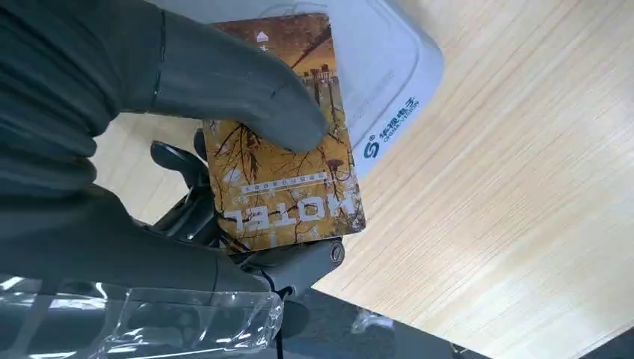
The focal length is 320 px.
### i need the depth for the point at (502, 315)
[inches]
13.0 inches

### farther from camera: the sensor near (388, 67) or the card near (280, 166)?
the sensor

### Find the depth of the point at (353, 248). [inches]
9.3 inches

